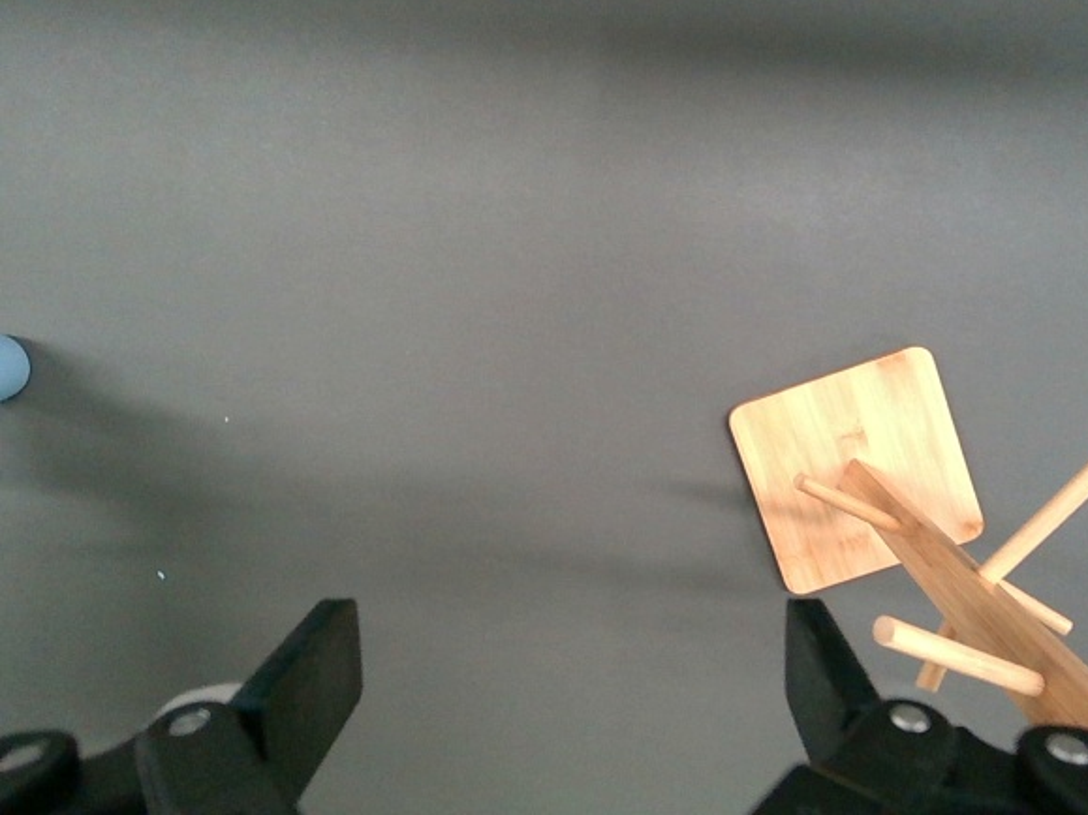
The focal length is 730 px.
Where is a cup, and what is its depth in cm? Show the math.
Location: (10, 369)
Opposite edges: (15, 338), (15, 395)
Size in the image = 395 - 338 = 57 px
Physical size ≈ 4.6 cm
Depth = focal length × physical size / size in the image = 730 × 4.6 / 57 = 58.9 cm
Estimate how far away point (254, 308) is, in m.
0.583
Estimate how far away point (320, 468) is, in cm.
59.5
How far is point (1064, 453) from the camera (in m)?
0.556
